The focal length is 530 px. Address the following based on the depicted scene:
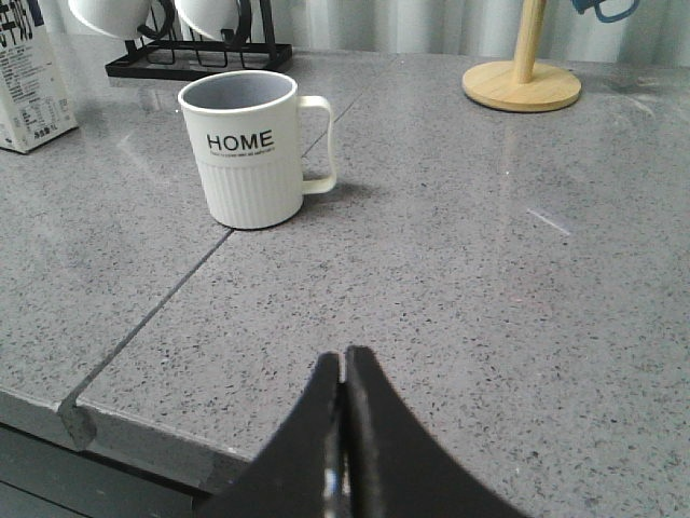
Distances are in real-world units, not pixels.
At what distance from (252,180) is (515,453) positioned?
0.24m

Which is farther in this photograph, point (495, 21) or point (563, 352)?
point (495, 21)

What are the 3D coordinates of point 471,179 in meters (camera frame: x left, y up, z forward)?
(-0.110, 0.057, 0.450)

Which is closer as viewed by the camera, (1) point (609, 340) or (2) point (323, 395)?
(2) point (323, 395)

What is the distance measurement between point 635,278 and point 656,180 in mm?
138

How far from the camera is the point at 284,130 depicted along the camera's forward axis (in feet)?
1.21

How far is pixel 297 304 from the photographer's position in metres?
0.33

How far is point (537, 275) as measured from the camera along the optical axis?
345 millimetres

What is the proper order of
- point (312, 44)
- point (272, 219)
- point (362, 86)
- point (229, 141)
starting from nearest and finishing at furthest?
point (229, 141) → point (272, 219) → point (362, 86) → point (312, 44)

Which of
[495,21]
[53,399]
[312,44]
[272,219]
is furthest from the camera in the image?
[312,44]

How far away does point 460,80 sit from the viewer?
64.6 cm

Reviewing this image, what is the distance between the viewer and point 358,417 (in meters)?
0.09

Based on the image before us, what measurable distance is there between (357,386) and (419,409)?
0.18m

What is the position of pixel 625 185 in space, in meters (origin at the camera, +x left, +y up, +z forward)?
(-0.228, 0.049, 0.430)

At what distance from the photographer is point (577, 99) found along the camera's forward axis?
0.58m

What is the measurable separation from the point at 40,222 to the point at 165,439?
0.820 ft

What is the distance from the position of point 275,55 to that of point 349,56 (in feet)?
0.34

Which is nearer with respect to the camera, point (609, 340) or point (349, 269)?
point (609, 340)

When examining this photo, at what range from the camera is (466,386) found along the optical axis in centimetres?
27.7

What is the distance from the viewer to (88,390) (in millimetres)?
287

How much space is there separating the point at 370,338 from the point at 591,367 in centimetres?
11.8

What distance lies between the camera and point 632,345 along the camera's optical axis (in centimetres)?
29.4

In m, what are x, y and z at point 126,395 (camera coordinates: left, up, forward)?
(0.114, -0.079, 0.283)
